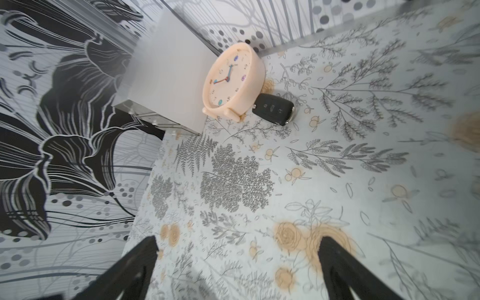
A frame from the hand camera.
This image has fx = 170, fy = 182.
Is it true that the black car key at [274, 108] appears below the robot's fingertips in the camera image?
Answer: No.
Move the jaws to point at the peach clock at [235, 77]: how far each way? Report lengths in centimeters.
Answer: 0.5 cm left and 6.2 cm up, then it's aligned.
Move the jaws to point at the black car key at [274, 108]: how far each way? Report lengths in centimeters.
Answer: 4.9 cm right and 3.2 cm up, then it's aligned.
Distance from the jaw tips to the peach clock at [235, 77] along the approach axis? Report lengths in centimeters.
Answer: 25.1 cm more.
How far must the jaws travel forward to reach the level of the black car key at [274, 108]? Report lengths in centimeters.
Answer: The black car key at [274, 108]: 16.8 cm.
